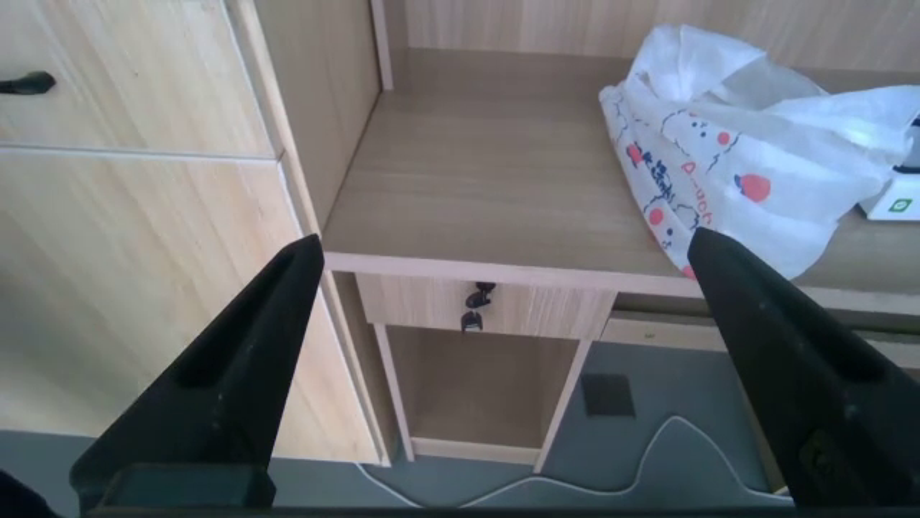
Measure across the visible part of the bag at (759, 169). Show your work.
Physical span ≈ 25.7 cm
Edges: (608, 130), (866, 198)
Apparent span = √((866 − 608)² + (198 − 130)²) = 267 px
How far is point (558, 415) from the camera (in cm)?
82.9
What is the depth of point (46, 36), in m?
0.348
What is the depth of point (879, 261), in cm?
46.7
